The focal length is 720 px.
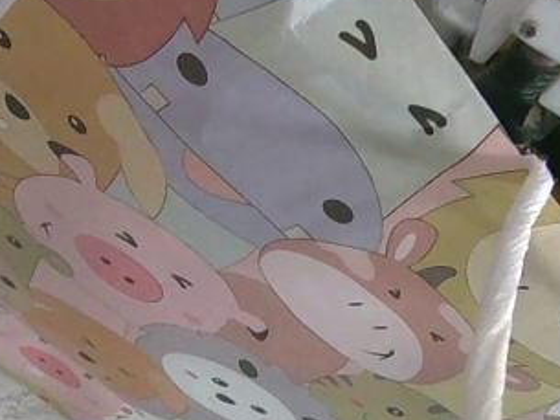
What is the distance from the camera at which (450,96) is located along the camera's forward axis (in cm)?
10.7

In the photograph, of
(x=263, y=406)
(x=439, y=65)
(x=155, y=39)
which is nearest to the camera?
(x=439, y=65)

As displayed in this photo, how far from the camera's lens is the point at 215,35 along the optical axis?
12.0 cm

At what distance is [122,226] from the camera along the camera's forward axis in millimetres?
178

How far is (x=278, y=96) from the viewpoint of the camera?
0.403ft

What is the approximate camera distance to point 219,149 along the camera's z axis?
14.0cm

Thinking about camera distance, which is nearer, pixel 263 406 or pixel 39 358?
pixel 263 406

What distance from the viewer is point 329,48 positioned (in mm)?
111

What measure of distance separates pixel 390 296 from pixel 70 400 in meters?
0.199

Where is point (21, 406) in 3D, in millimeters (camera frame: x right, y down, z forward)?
(-116, 88, 313)

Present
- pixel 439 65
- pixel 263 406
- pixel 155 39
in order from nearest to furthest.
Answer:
pixel 439 65, pixel 155 39, pixel 263 406

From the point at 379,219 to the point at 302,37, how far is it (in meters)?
0.039

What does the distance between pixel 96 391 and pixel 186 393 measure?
58 millimetres

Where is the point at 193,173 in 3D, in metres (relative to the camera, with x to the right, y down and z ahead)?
(-0.018, -0.008, 0.149)

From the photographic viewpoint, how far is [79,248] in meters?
0.198

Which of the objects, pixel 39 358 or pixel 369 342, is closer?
pixel 369 342

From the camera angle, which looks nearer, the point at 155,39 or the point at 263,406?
the point at 155,39

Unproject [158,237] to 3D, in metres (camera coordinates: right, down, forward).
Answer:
(-0.029, 0.007, 0.173)

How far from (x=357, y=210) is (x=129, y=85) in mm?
50

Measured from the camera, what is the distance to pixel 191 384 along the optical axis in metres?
0.233

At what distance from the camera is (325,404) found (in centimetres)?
20.2

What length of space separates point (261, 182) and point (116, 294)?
0.281 feet

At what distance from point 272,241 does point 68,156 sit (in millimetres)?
53
